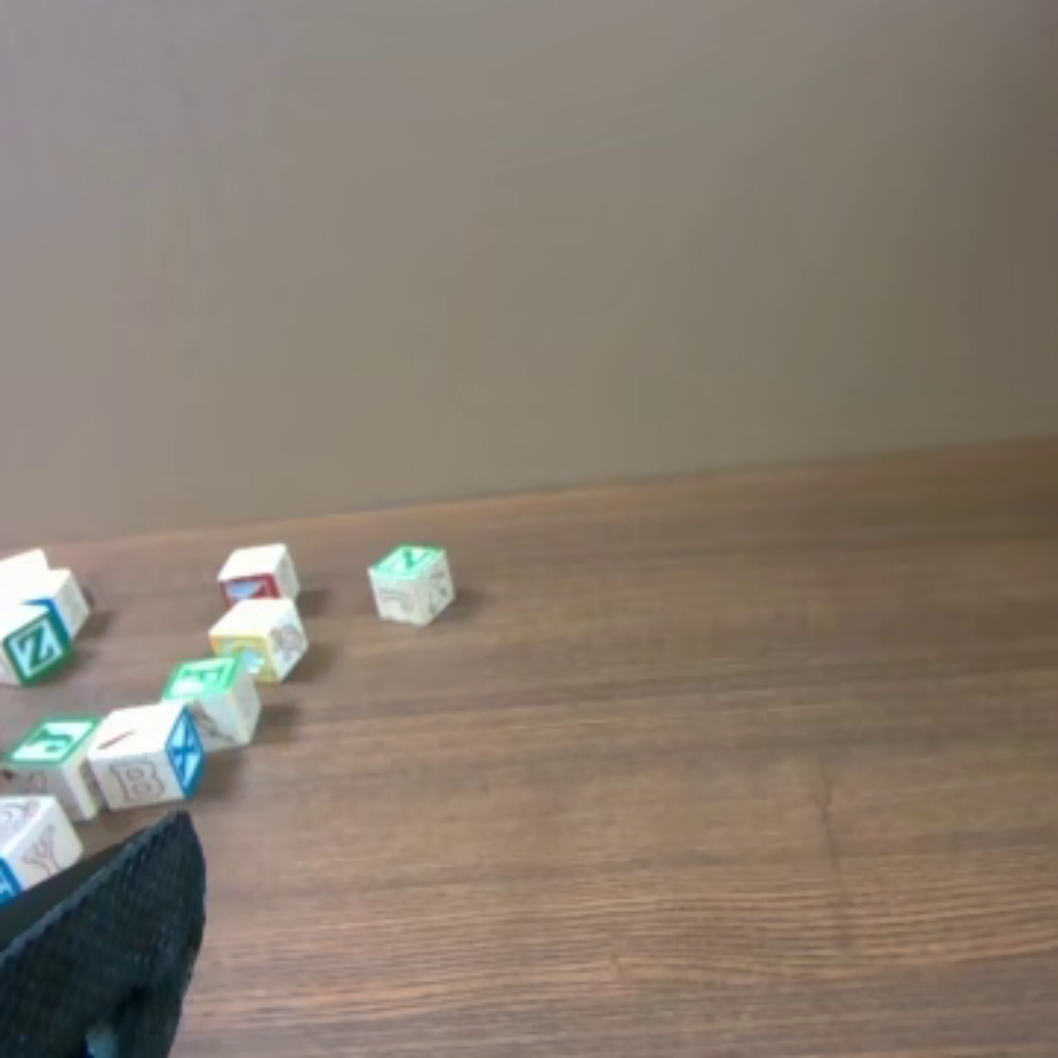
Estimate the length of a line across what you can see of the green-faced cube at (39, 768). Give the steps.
Physical span ≈ 3.4 cm
Edge pixels: (1, 768), (89, 768)
Apparent span = 89 − 1 = 88 px
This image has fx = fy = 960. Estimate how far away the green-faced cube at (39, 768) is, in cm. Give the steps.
Depth = focal length × physical span / apparent span = 960 × 3.4 / 88 = 37.1 cm
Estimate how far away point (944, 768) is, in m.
0.365
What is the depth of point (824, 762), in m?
0.374
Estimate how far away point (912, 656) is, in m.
0.431
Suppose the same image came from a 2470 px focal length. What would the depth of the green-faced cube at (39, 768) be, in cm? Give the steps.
Depth = focal length × physical span / apparent span = 2470 × 3.4 / 88 = 95.4 cm
